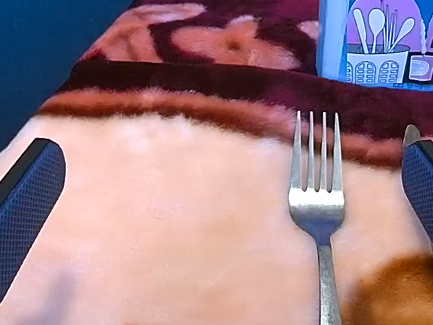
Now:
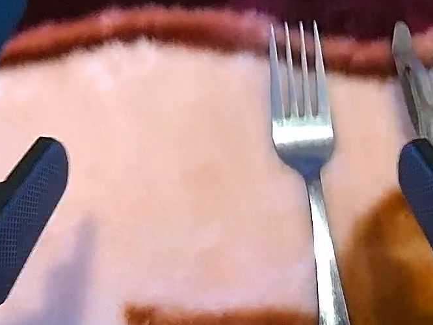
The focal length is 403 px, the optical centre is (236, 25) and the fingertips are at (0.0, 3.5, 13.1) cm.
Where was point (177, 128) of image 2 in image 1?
[202, 188]
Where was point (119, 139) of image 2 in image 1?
[146, 189]
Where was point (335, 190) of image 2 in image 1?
[343, 253]
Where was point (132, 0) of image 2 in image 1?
[174, 85]
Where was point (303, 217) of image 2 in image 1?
[311, 272]
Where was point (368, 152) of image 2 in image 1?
[375, 226]
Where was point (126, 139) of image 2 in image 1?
[153, 190]
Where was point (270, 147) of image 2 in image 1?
[286, 213]
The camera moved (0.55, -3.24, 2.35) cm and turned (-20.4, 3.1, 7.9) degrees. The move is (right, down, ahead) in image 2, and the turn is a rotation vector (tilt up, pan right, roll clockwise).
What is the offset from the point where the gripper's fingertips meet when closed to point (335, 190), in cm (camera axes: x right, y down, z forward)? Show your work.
Same point in image 1: (343, 253)
Lens distortion: too large to triangulate
Depth by eye ~ 14.3 cm
Right of the camera ~ 3.8 cm
Down from the camera ~ 6.4 cm
Offset = (right, down, depth) - fingertips = (3.8, 6.4, 14.3) - (0.0, 3.5, 13.1) = (3.8, 2.9, 1.2) cm
Is that point where the fingertips would close? no
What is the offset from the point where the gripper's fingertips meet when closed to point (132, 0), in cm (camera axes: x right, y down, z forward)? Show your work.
Same point in image 1: (174, 85)
Lens distortion: small
Without the rotation = (174, 85) rotated by (20.4, -3.1, -7.9) degrees = (150, -50)
Disparity in y = -50 - 0 = -50 px
Pixels from centre = -50 - 25 = -75 px
Depth = (focal length * move down - pixels from centre * move ahead) / disparity = (403 * (-3.24) - (-75) * 2.35) / (-50) = (-1305.72 - (-176.25)) / (-50) = -1129.47 / (-50) = 22.6 cm
Right of the camera ~ -6.0 cm
Down from the camera ~ -1.5 cm
Offset = (right, down, depth) - fingertips = (-6.0, -1.5, 22.6) - (0.0, 3.5, 13.1) = (-6.0, -5.0, 9.5) cm
Is that point where the fingertips would close? no
